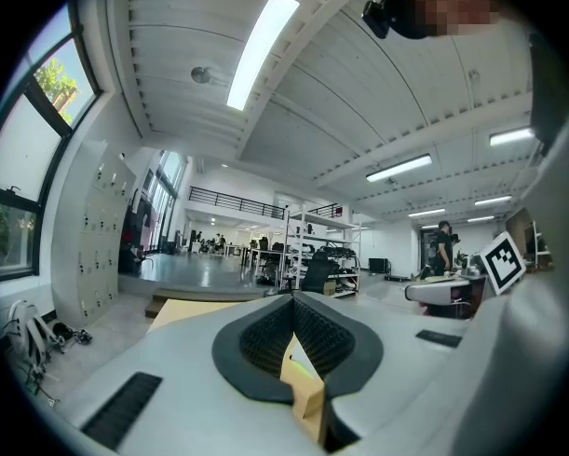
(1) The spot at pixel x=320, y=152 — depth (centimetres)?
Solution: Approx. 221.6 centimetres
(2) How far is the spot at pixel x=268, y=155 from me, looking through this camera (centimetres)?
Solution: Approx. 246.3 centimetres
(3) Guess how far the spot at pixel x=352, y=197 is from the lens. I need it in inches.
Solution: Approx. 151.5 inches
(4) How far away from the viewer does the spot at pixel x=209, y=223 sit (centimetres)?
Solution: Approx. 437.2 centimetres
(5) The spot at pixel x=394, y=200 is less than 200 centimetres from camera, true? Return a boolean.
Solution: False
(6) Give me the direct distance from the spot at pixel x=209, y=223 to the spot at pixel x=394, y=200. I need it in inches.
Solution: Approx. 230.7 inches
